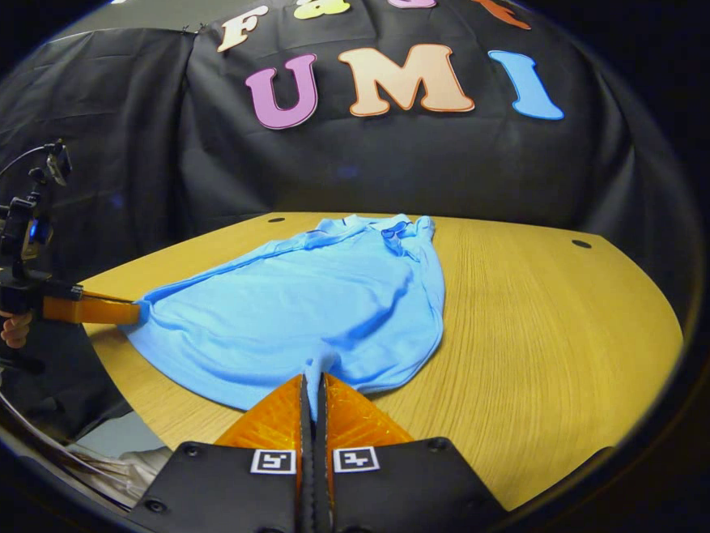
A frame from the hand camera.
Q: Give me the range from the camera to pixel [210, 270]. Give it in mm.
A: About 385mm.
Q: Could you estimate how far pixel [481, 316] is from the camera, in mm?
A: About 256mm.
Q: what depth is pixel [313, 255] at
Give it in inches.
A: About 18in.
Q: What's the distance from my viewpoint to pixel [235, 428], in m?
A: About 0.08m.
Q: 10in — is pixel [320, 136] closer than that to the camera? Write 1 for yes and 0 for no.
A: 0
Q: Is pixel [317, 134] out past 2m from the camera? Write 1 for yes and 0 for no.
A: 0
